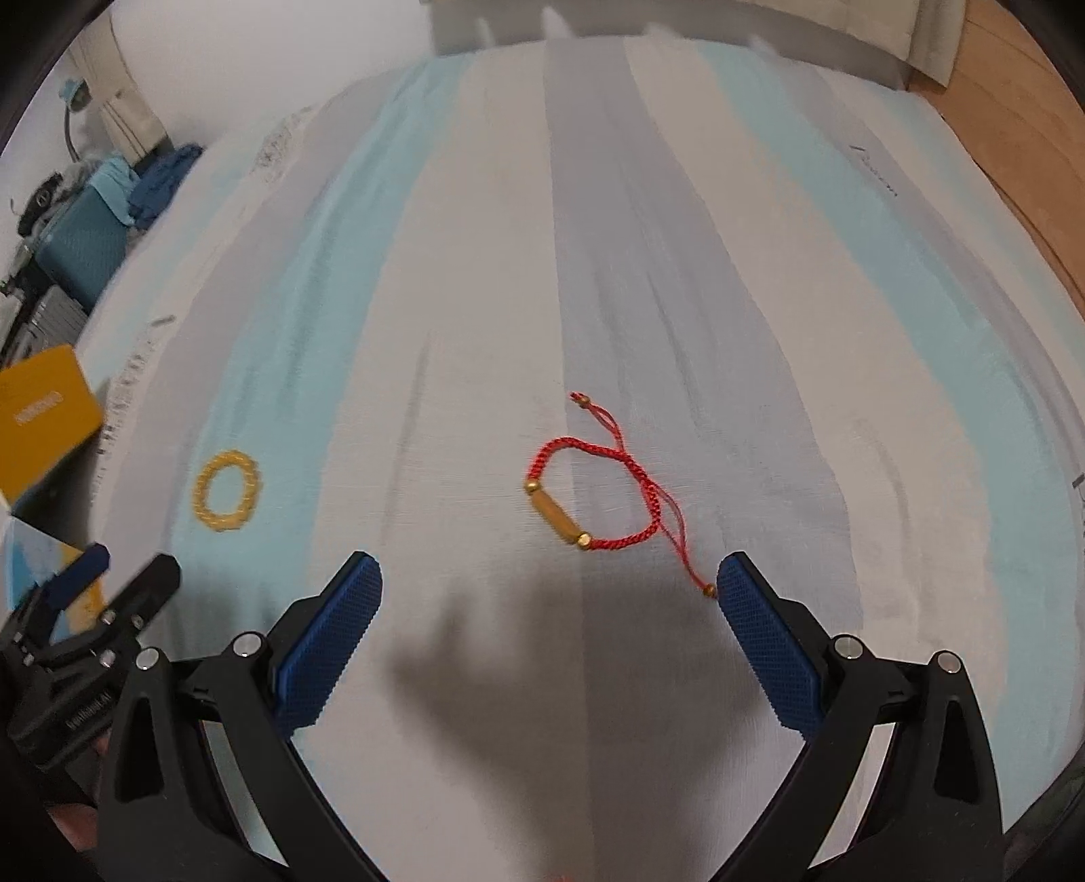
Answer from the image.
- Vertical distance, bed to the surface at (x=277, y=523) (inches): 0
